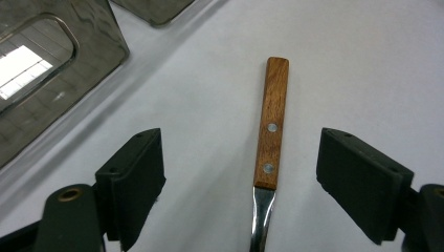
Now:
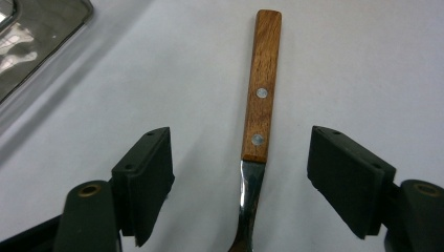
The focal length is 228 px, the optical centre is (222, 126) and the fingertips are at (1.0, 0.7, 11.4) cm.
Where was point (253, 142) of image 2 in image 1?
[264, 170]
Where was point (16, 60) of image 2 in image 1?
[64, 94]
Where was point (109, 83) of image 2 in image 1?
[138, 114]
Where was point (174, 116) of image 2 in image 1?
[193, 144]
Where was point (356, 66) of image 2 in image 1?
[355, 106]
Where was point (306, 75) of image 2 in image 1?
[311, 113]
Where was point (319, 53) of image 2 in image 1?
[322, 94]
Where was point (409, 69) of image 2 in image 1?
[404, 110]
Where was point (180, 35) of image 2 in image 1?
[201, 75]
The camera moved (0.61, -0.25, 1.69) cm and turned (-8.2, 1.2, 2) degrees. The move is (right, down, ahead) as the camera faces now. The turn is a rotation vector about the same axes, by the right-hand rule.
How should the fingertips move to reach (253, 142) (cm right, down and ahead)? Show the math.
Match in image 1: (264, 170)
Lens distortion: small
With the camera's turn undone = (264, 170) rotated by (8.2, -1.2, -2) degrees = (259, 135)
Disparity in y = 135 - 142 = -7 px, too small to triangulate
Depth: about 11.6 cm
Right of the camera = (x - centre x) * depth / focal length = (253 - 222) * 11.6 / 228 = 1.6 cm
Down from the camera = (y - centre y) * depth / focal length = (142 - 126) * 11.6 / 228 = 0.8 cm
Offset = (right, down, depth) - fingertips = (1.6, 0.8, 11.6) - (1.0, 0.7, 11.4) = (0.6, 0.1, 0.2) cm
Between the fingers? yes
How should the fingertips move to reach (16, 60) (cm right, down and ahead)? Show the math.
Match in image 1: (64, 94)
Lens distortion: small
With the camera's turn undone = (64, 94) rotated by (8.2, -1.2, -2) degrees = (50, 65)
Disparity in x = 50 - 16 = 34 px
Pixels from centre = 50 - 222 = -172 px
Depth = (focal length * move right - pixels from centre * move ahead) / disparity = (228 * 0.61 - (-172) * 1.69) / 34 = (139.08 - (-290.68)) / 34 = 429.76 / 34 = 12.6 cm
Right of the camera = (x - centre x) * depth / focal length = (16 - 222) * 12.6 / 228 = -11.4 cm
Down from the camera = (y - centre y) * depth / focal length = (60 - 126) * 12.6 / 228 = -3.6 cm
Offset = (right, down, depth) - fingertips = (-11.4, -3.6, 12.6) - (1.0, 0.7, 11.4) = (-12.4, -4.3, 1.2) cm
Between the fingers? no
